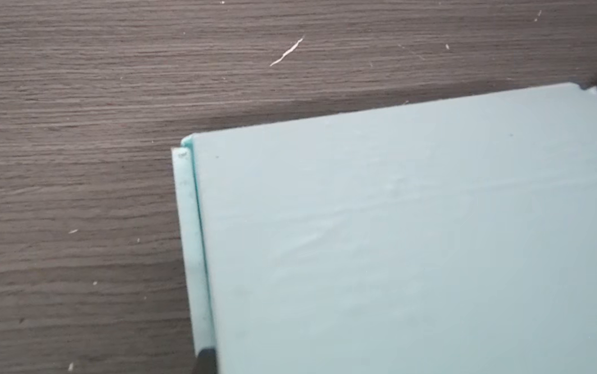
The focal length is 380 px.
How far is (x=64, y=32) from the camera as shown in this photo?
16.5 centimetres

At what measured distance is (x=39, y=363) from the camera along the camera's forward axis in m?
0.126

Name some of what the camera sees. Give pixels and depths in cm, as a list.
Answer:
- box (457,302): 9.7 cm

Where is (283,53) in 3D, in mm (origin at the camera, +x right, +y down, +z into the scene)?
(-8, -63, 188)

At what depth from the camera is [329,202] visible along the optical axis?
118 mm

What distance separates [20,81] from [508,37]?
0.248m

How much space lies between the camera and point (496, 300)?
0.099 meters

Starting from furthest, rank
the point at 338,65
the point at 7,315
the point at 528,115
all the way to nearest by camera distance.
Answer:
the point at 338,65 > the point at 528,115 > the point at 7,315

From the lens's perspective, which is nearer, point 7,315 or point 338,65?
point 7,315

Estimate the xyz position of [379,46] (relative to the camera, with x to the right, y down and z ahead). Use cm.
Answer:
(4.0, -6.8, 20.1)

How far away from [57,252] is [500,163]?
0.536 feet

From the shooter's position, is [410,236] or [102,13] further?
[102,13]

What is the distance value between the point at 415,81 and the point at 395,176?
0.085 metres

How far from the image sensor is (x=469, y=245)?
0.112 m

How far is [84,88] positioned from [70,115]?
0.048 feet

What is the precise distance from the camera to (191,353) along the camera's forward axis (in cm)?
13.9

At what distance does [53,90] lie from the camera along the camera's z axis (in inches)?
6.14

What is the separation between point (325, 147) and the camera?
14.3 centimetres
